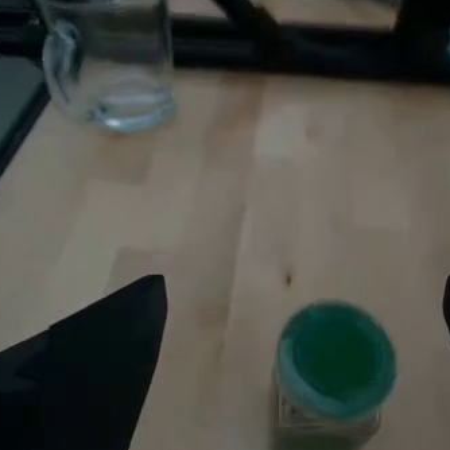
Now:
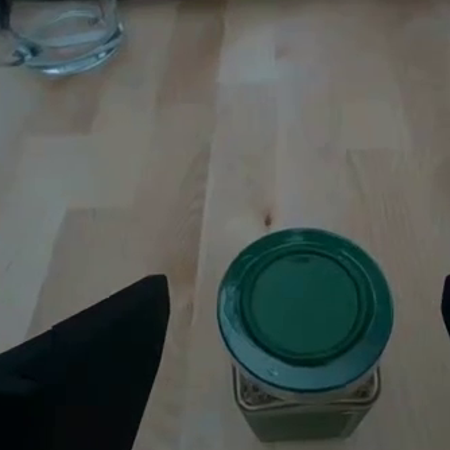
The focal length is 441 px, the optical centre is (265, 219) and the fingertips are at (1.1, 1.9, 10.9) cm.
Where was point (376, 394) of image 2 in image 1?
[376, 428]
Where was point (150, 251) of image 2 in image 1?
[190, 295]
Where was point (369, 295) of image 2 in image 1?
[380, 348]
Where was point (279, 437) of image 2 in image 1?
out of view
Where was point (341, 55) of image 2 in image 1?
[358, 142]
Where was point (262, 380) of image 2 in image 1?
[300, 402]
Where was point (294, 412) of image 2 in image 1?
[317, 434]
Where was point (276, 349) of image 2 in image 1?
[311, 379]
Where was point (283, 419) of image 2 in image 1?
[308, 438]
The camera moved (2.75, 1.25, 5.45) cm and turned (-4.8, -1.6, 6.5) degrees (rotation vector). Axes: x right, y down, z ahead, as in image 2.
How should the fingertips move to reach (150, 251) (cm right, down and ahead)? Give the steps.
Match in image 1: (190, 295)
Lens distortion: small
Corrected for the turn = (190, 295) rotated by (4.8, 1.6, -6.5) degrees = (210, 264)
Disparity in x = 210 - 150 = 60 px
Pixels from centre = 210 - 265 = -55 px
Depth = (focal length · move right - pixels from centre · move ahead) / disparity = (441 · 2.75 - (-55) · 5.45) / 60 = (1212.75 - (-299.75)) / 60 = 1512.5 / 60 = 25.2 cm
Right of the camera = (x - centre x) · depth / focal length = (150 - 265) · 25.2 / 441 = -6.6 cm
Down from the camera = (y - centre y) · depth / focal length = (251 - 219) · 25.2 / 441 = 1.8 cm
From the fingertips = (right, down, depth) - fingertips = (-6.6, 1.8, 25.2) - (1.1, 1.9, 10.9) = (-7.7, -0.1, 14.3) cm
Between the fingers? no
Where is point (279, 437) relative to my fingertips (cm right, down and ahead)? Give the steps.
Match in image 1: out of view, so can't triangulate
Estimated depth ≈ 17.7 cm
Right of the camera = (x - centre x) · depth / focal length = (279 - 265) · 17.7 / 441 = 0.6 cm
Down from the camera = (y - centre y) · depth / focal length = (437 - 219) · 17.7 / 441 = 8.7 cm
From the fingertips = (right, down, depth) - fingertips = (0.6, 8.7, 17.7) - (1.1, 1.9, 10.9) = (-0.5, 6.8, 6.8) cm
Between the fingers? no
